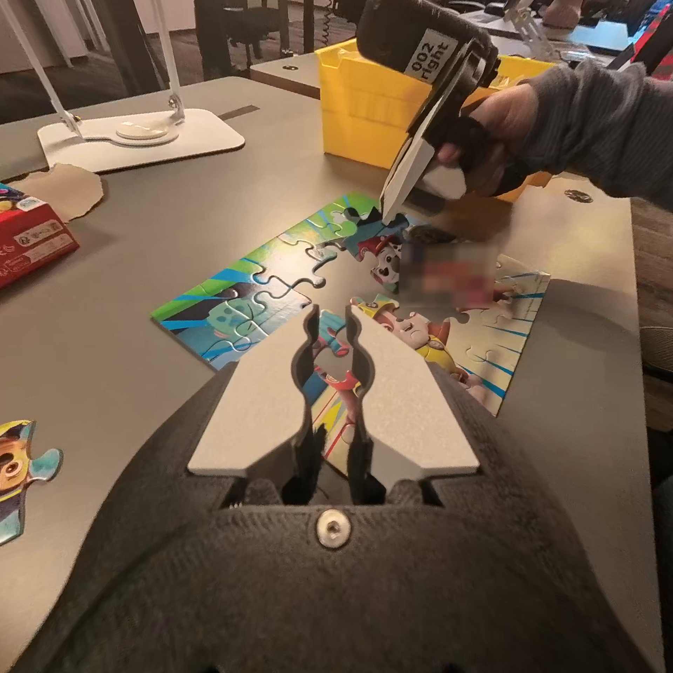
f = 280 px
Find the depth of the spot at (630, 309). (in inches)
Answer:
10.0
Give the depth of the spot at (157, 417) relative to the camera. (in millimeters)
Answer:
163
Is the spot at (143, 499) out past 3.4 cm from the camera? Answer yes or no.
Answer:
Yes
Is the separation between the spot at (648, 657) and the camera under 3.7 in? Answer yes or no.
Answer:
No
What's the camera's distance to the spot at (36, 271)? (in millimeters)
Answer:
223
